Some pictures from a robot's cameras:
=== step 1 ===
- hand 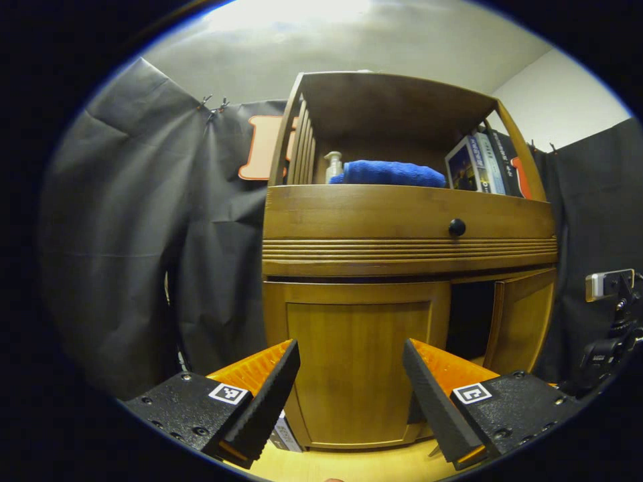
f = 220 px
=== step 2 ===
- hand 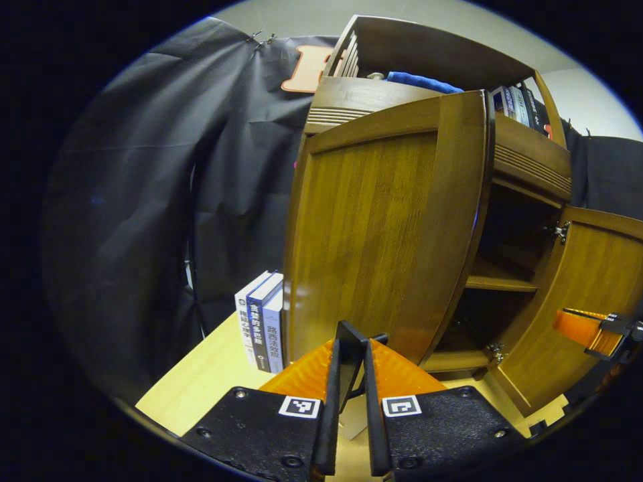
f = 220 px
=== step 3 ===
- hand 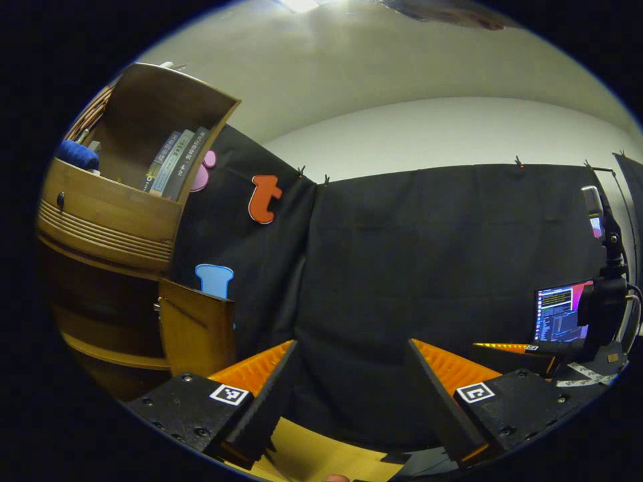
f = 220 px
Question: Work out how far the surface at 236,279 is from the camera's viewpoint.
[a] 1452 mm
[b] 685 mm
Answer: b

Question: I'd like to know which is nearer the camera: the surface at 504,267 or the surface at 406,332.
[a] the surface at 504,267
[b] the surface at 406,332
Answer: a

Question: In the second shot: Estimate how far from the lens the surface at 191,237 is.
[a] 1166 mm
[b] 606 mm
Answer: b

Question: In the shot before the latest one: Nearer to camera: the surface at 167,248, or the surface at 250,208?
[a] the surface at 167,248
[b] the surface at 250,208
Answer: a

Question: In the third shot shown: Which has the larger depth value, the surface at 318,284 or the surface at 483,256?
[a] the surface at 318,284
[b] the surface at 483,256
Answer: a

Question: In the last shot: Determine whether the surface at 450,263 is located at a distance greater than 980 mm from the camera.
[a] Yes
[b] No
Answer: b

